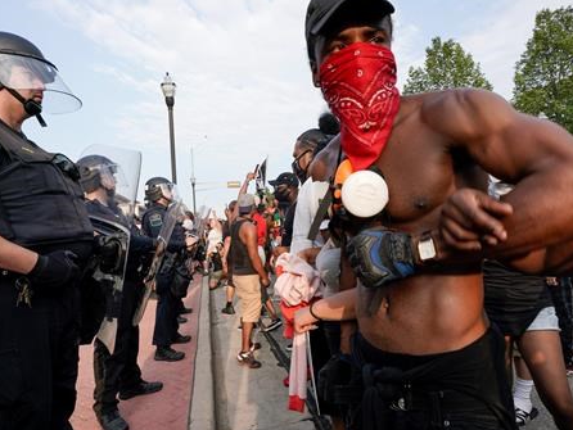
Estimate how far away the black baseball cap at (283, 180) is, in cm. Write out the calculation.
Edges: (268, 181), (298, 181)
Actual size: about 24.2 cm
Size in pixels = 298 - 268 = 30 px
Focal length: about 370 px
Distance = focal length * actual size / size in pixels = 370 * 24.2 / 30 = 298.5 cm
